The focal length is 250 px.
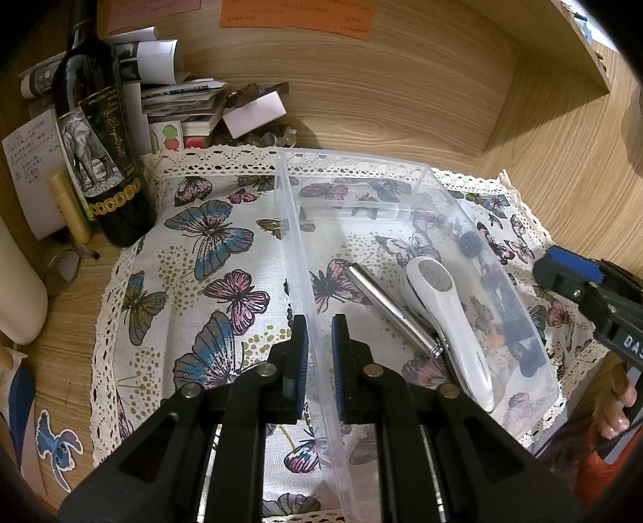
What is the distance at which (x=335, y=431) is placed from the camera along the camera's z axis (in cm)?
8.1

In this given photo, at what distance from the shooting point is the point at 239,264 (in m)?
0.21

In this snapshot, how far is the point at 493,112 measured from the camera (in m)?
0.35

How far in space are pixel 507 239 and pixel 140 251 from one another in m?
0.49

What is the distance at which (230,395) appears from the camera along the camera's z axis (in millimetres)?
64

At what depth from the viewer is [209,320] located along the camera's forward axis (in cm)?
16.9

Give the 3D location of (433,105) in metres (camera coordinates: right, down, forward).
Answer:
(0.195, -0.272, 0.339)

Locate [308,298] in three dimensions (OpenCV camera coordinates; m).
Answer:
(-0.007, 0.018, 0.117)

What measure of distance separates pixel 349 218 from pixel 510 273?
0.775ft

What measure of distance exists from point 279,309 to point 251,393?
121 mm

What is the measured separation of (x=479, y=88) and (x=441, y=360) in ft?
1.54

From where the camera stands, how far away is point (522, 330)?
139 millimetres

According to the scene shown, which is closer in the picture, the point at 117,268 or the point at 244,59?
the point at 117,268

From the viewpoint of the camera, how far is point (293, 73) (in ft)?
0.90

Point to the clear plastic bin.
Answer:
(318, 281)

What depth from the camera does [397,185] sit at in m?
0.26

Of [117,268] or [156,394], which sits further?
[117,268]

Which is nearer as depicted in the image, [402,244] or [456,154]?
[402,244]
